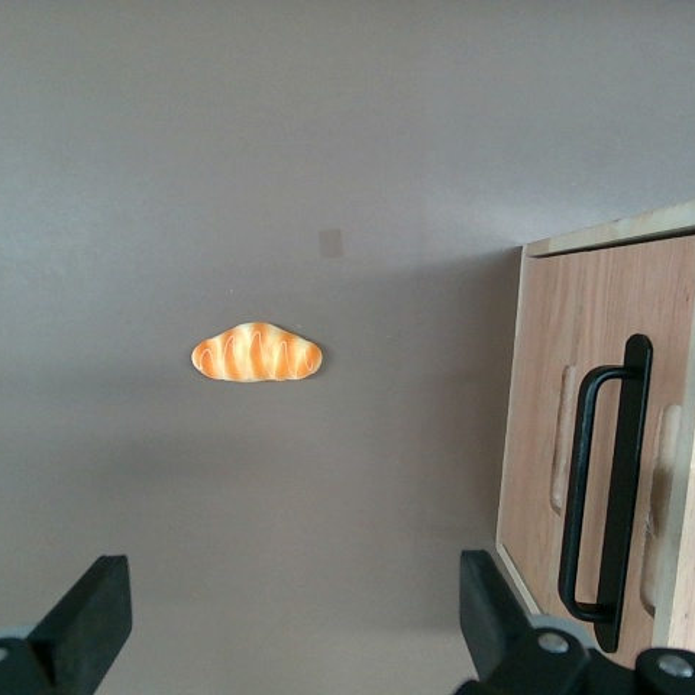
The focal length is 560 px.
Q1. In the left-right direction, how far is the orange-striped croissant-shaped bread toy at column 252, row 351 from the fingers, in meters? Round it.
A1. I'd say 0.07 m to the left.

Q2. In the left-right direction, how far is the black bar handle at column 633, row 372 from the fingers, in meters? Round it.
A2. I'd say 0.20 m to the right.

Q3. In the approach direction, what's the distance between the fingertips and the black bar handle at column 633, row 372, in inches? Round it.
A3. About 7 in along the axis.

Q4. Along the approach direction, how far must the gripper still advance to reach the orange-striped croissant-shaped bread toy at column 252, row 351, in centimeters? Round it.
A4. 42 cm ahead.

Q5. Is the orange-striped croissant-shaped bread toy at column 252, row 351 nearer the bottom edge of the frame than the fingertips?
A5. No.

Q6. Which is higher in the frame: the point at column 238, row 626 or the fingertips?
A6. In the frame, the fingertips appear higher than the point at column 238, row 626.

